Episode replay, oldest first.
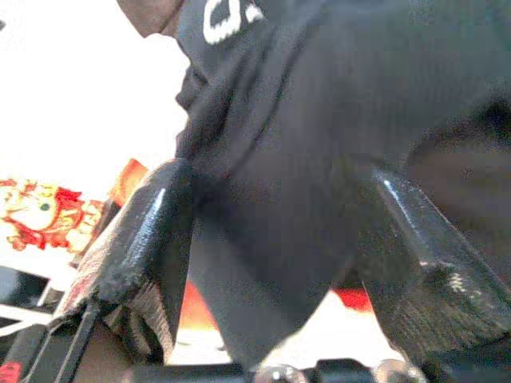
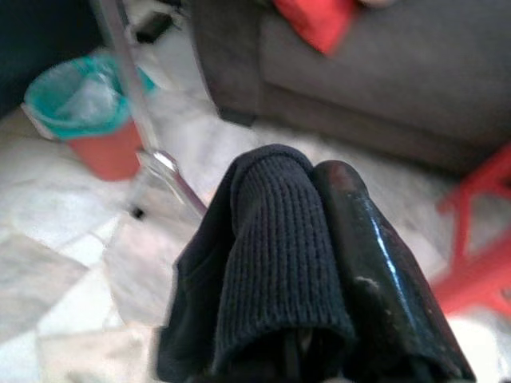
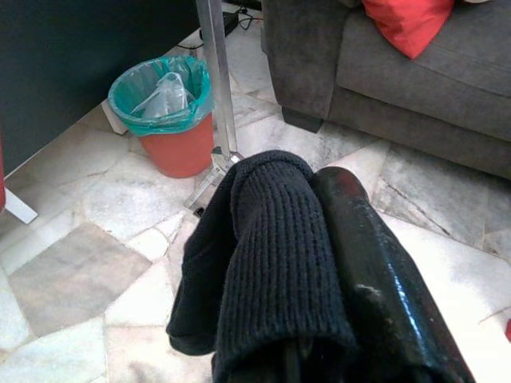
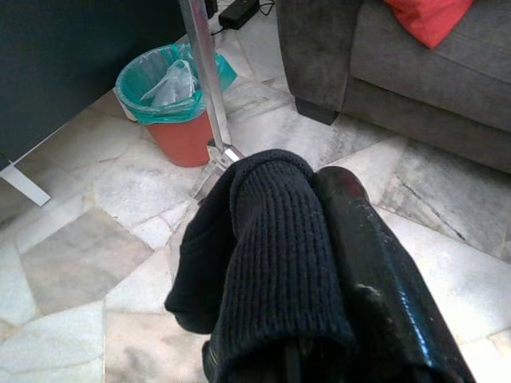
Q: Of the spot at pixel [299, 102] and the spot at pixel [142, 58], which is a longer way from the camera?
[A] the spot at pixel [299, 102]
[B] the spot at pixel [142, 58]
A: A
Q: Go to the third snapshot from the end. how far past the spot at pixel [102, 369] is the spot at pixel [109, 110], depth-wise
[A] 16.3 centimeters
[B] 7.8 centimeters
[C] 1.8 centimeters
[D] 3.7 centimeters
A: A
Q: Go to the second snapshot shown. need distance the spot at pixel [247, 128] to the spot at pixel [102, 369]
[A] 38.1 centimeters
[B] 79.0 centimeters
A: B
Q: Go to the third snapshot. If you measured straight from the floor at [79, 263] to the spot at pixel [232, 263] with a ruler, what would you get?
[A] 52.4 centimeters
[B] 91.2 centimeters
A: B
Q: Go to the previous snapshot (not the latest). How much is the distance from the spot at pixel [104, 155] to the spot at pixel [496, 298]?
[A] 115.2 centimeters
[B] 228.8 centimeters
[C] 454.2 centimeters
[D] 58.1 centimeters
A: A
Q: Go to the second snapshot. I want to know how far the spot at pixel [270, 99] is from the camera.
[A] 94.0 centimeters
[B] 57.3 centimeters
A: A
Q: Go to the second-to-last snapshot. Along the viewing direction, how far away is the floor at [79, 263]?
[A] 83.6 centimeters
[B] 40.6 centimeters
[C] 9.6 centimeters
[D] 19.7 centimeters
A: A
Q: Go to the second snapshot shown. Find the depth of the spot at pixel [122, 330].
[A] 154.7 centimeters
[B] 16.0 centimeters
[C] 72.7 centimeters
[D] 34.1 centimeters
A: C
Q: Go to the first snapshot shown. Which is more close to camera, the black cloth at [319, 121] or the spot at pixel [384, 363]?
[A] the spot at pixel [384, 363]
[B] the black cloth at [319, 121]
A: A
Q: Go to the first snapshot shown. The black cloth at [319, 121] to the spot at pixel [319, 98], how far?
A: 0.7 centimeters
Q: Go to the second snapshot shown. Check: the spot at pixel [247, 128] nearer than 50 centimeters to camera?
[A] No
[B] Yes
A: A
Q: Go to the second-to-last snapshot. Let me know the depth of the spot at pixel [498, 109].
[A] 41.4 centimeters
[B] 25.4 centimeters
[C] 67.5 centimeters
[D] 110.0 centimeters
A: C
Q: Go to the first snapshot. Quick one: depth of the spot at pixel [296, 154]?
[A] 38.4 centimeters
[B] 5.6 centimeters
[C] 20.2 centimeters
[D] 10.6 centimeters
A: D
